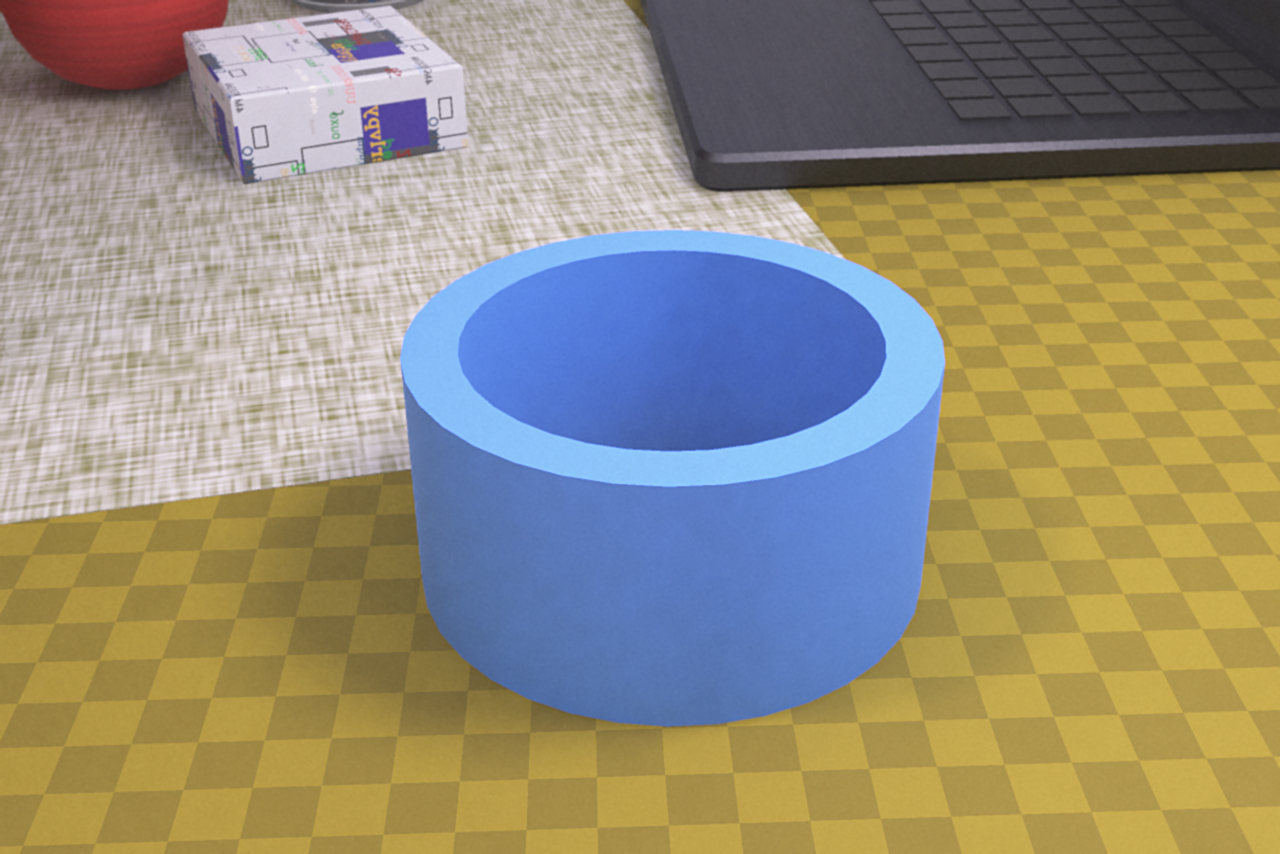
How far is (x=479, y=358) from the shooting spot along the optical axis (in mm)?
289

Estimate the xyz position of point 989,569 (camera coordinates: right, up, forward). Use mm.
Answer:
(67, -27, 294)

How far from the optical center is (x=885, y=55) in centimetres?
52.9

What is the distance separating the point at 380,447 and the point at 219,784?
0.10 m

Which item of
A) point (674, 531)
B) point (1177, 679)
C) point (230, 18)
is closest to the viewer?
point (674, 531)

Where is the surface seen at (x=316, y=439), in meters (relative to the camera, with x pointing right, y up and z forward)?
(-0.071, -0.003, 0.337)

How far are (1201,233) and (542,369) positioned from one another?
21.8 cm

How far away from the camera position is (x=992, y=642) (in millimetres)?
275

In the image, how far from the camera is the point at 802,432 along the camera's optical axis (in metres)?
0.24

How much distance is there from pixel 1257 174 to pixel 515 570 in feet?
1.04

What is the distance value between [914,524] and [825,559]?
2.6 centimetres

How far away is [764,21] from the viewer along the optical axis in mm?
565

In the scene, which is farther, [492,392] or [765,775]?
[492,392]

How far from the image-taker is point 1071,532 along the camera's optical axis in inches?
11.99

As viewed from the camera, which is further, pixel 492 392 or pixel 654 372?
pixel 654 372

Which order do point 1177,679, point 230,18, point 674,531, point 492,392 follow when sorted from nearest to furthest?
1. point 674,531
2. point 1177,679
3. point 492,392
4. point 230,18

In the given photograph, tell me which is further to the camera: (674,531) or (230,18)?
(230,18)

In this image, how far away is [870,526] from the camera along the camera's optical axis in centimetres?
25.1

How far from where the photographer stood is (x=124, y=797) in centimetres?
24.4

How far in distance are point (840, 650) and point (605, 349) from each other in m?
0.09

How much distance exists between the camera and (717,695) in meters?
0.25

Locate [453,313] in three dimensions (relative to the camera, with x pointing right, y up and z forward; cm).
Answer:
(-3.4, 2.1, 28.2)

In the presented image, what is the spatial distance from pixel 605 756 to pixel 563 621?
0.02 m
